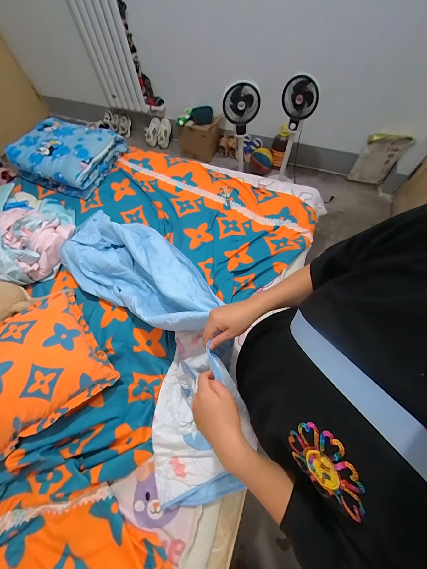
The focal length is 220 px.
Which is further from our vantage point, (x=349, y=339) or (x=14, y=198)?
(x=14, y=198)

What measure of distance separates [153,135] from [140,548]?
2.913m

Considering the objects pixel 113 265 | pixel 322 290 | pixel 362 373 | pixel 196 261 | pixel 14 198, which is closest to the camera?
pixel 362 373

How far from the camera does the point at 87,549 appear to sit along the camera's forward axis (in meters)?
0.663

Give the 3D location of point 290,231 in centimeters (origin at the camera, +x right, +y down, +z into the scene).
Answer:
(39.4, -27.1, 111.8)

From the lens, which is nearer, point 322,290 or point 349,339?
point 349,339

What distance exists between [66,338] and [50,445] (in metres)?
0.352

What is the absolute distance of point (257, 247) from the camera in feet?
3.610

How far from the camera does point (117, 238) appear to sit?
1068 millimetres

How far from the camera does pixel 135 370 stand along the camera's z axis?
34.21 inches

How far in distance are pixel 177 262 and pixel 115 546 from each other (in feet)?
3.068

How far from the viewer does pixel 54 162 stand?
1.222 meters

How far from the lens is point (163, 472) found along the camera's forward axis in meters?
0.699

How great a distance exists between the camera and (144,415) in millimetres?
766

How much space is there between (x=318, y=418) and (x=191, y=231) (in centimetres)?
102.1

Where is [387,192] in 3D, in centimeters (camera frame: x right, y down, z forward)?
(159.0, -83.9, 200.4)

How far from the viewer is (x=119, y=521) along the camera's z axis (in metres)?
0.679

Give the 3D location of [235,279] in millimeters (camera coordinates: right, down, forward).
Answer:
(104, -23, 1013)

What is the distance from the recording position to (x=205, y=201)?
1251mm

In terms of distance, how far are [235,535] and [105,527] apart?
0.403 metres

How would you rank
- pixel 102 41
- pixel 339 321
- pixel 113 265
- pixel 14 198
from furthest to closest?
pixel 102 41
pixel 14 198
pixel 113 265
pixel 339 321

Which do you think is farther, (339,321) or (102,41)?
(102,41)

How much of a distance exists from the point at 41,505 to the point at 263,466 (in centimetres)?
81.8
